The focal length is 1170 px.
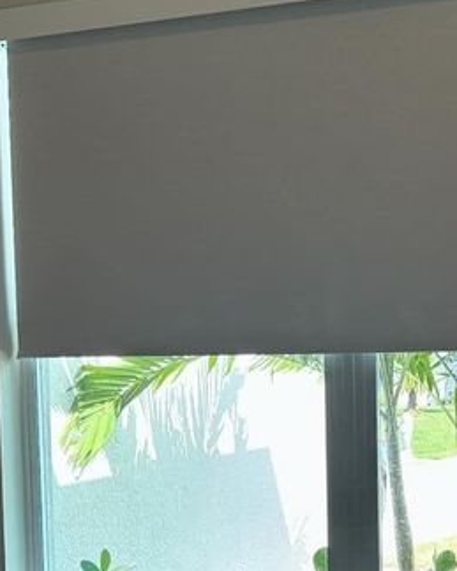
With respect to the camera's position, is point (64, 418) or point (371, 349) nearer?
point (371, 349)

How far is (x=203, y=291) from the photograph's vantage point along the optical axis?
8.71 feet

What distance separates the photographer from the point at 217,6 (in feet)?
8.67

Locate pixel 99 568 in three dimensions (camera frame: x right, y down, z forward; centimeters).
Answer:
(-32, 70, 285)

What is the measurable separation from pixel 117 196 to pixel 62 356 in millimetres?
411

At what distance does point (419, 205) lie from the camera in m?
2.44

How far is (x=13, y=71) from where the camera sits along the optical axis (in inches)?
115

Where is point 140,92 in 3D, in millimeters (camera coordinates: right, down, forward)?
(-194, -429, 2744)

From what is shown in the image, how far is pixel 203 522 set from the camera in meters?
2.73

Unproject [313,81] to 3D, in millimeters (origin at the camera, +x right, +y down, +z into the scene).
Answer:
(183, -429, 2555)

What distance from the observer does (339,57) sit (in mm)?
2530

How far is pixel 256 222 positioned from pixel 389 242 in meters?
0.31

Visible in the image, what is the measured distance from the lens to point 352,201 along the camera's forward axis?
250 cm

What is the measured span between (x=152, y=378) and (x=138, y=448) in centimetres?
17

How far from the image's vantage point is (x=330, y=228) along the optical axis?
2.52 meters

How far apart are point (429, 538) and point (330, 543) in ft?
0.75

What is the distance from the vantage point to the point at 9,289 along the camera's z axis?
9.55ft

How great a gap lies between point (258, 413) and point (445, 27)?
931 mm

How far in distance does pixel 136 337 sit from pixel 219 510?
446 millimetres
